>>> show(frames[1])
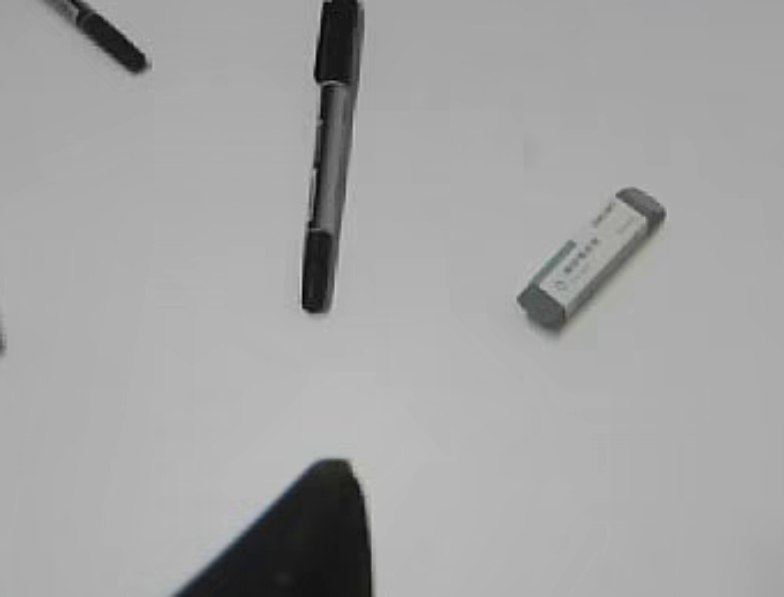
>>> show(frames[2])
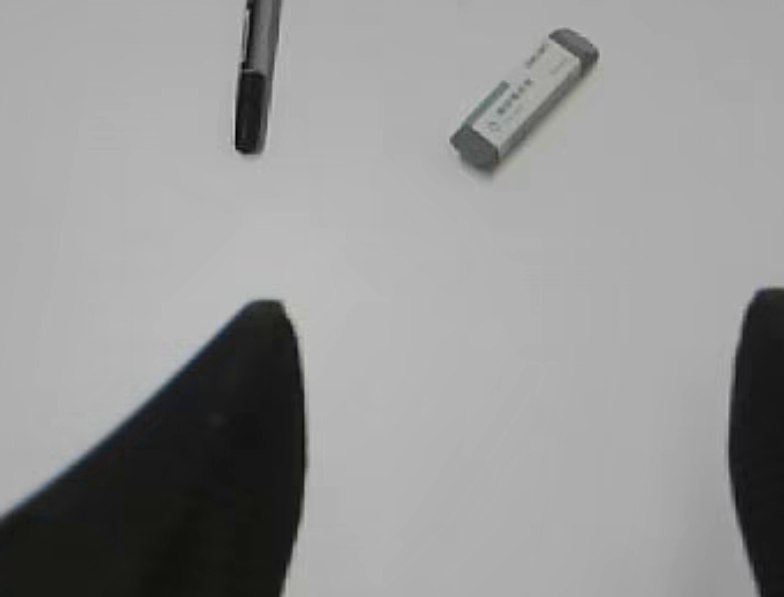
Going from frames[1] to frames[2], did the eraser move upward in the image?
yes
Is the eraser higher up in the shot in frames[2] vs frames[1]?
yes
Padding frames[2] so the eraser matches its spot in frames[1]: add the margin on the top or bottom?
top
